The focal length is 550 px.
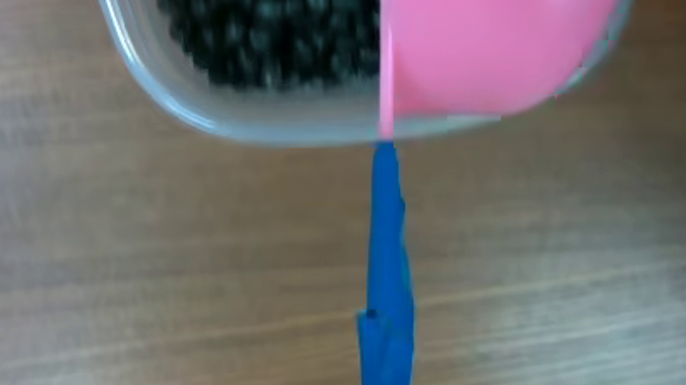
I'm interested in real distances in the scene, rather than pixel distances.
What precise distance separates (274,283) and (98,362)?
0.308 feet

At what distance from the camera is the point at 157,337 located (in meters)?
0.27

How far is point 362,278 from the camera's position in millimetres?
267

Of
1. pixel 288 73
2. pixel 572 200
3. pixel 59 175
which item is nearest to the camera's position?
pixel 288 73

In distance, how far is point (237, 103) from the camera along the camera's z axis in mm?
181

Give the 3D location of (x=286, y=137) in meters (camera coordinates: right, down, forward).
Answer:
(-0.017, -0.017, 0.174)

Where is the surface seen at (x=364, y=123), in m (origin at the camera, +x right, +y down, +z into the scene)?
(0.007, -0.022, 0.177)

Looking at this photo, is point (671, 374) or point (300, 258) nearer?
point (300, 258)

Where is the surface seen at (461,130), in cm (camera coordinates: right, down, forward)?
(5.5, -2.9, 25.2)

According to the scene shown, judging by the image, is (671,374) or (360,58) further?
(671,374)

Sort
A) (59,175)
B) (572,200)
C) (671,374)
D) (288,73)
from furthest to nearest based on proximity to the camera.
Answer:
(671,374) → (572,200) → (59,175) → (288,73)

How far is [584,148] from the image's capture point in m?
0.26

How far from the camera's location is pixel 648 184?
266mm

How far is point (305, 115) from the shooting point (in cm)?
17.9

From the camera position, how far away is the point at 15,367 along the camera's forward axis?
0.27 meters

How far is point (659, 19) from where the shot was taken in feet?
0.81

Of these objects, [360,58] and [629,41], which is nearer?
[360,58]

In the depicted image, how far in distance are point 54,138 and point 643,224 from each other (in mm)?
282

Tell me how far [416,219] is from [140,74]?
14.3 centimetres

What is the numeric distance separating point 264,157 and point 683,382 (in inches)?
10.88

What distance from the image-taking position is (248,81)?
0.638 ft

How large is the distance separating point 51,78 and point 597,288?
27.6 centimetres

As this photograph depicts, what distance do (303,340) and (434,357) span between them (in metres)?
0.07
